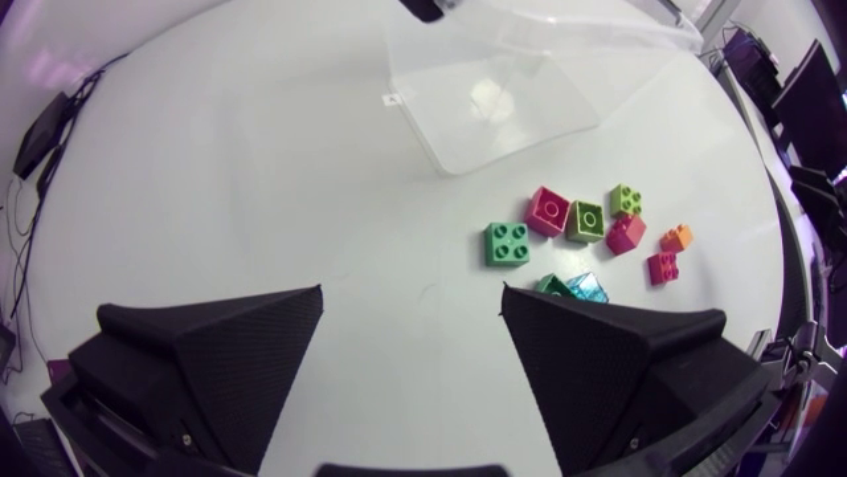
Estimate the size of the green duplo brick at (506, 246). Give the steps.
Physical size ≈ 3.4 cm
Edge pixels: (506, 223), (506, 265)
Size in pixels = 265 − 223 = 42 px
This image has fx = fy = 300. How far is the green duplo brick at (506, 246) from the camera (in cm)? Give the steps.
Depth = focal length × physical size / size in pixels = 300 × 3.4 / 42 = 24.3 cm
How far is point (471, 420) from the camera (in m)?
0.192
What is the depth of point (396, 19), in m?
0.235
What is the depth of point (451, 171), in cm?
26.4
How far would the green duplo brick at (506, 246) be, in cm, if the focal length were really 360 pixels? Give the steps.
Depth = focal length × physical size / size in pixels = 360 × 3.4 / 42 = 29.1 cm
